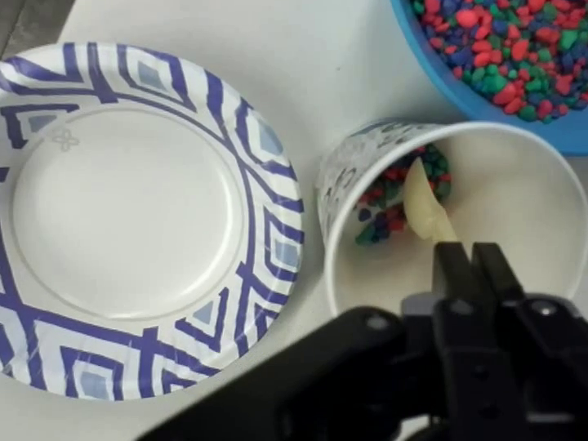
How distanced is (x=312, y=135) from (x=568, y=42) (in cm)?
12.2

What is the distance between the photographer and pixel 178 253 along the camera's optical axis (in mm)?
288

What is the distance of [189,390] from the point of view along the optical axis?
1.050 ft

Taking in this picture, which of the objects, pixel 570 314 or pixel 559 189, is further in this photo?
pixel 559 189

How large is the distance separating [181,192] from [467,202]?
12.9 centimetres

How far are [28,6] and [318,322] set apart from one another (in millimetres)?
945

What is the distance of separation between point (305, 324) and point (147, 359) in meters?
0.083

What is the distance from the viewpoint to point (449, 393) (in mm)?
90

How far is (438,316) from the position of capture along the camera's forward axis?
0.122 m

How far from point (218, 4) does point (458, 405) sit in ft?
0.743

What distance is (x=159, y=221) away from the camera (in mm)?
284

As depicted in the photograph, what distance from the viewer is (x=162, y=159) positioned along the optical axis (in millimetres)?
276

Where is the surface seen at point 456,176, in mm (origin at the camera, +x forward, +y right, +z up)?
(255, 71, 19)

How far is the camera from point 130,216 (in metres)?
0.282

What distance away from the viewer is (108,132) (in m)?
0.269

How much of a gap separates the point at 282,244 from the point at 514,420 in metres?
0.175

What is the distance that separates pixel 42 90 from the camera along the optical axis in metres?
0.238

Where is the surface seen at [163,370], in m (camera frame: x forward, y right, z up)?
(0.267, -0.056, -0.065)

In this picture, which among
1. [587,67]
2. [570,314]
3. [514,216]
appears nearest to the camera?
[570,314]

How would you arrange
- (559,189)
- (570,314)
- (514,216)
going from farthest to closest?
(514,216) > (559,189) > (570,314)

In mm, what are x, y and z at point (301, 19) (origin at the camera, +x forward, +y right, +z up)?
(274, 4, 91)

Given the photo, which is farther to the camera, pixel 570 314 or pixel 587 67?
pixel 587 67

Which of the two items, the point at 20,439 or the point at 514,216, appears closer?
the point at 514,216
